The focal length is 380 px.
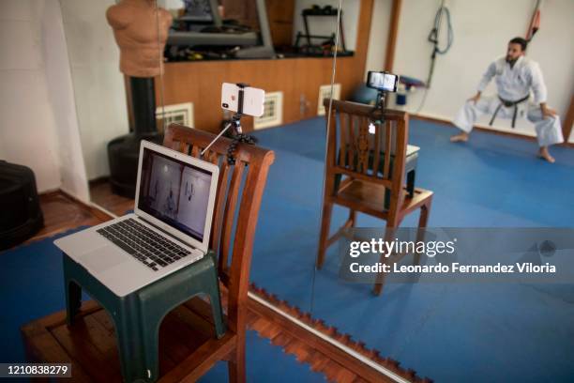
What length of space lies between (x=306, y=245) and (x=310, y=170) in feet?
1.99

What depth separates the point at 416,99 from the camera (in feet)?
5.92

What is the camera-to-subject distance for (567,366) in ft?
4.83

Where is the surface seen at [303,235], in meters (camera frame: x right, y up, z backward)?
(0.11, -0.28, -2.43)

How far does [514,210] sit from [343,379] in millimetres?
1083

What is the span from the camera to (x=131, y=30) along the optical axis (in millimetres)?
2398

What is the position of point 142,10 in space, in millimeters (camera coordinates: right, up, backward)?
(-889, 1108, -2326)

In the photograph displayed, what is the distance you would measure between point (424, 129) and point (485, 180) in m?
0.45

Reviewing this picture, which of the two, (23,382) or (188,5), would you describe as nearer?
(23,382)

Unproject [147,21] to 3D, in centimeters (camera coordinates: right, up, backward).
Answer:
(-87, 106, -236)

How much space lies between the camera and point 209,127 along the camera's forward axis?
67.5 inches

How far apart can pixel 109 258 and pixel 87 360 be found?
0.92 feet

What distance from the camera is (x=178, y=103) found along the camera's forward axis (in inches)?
93.8

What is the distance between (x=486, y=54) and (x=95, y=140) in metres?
2.61

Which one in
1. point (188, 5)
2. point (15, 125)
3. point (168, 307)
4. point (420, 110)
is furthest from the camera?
point (188, 5)

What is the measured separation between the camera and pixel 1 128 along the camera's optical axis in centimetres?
248

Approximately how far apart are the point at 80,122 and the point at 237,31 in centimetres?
225

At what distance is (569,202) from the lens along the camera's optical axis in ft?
4.56

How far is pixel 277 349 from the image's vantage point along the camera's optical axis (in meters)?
1.59

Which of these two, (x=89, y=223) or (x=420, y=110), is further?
(x=89, y=223)

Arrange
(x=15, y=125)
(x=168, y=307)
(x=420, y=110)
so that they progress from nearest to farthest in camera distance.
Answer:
(x=168, y=307) → (x=420, y=110) → (x=15, y=125)

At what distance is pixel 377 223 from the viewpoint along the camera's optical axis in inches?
98.7

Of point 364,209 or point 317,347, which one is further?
point 364,209
